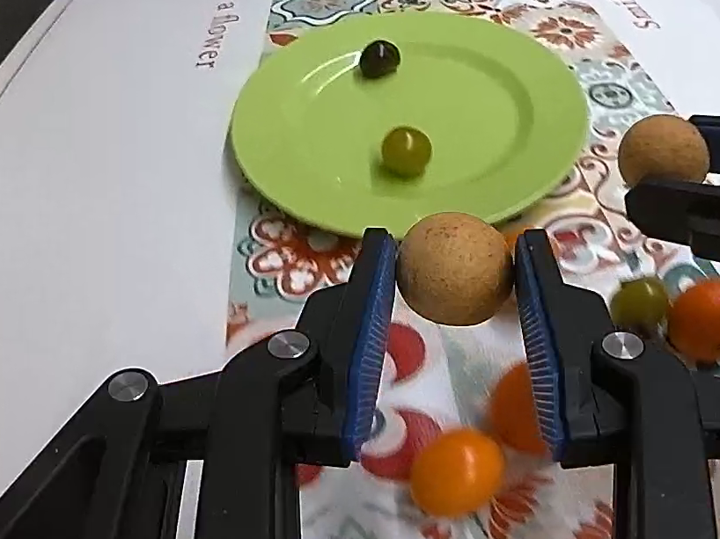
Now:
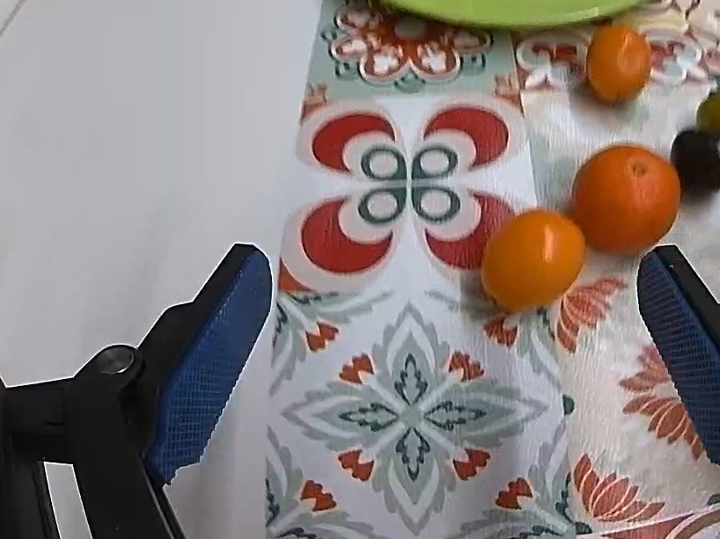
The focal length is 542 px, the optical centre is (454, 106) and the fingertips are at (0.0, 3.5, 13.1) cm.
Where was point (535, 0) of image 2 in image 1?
[443, 201]
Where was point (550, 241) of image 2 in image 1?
[471, 458]
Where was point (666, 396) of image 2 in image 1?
out of view
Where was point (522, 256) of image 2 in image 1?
[445, 476]
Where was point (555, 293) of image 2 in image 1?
[481, 502]
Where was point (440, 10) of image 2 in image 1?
[349, 224]
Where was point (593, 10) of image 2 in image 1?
[502, 213]
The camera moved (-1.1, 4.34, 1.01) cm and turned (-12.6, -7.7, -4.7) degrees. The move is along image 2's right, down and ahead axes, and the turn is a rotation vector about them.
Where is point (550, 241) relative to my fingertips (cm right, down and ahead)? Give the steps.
Match in image 1: (471, 458)
Lens distortion: too large to triangulate
Estimated depth ≈ 17.0 cm
Right of the camera ≈ 3.1 cm
Down from the camera ≈ 4.4 cm
From the fingertips = (right, down, depth) - fingertips = (3.1, 4.4, 17.0) - (0.0, 3.5, 13.1) = (3.1, 0.9, 3.9) cm
Between the fingers? no
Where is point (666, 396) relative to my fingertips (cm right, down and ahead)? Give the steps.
Match in image 1: out of view, so can't triangulate
Estimated depth ≈ 15.6 cm
Right of the camera ≈ 7.3 cm
Down from the camera ≈ 9.9 cm
From the fingertips = (right, down, depth) - fingertips = (7.3, 9.9, 15.6) - (0.0, 3.5, 13.1) = (7.3, 6.4, 2.5) cm
Between the fingers? no
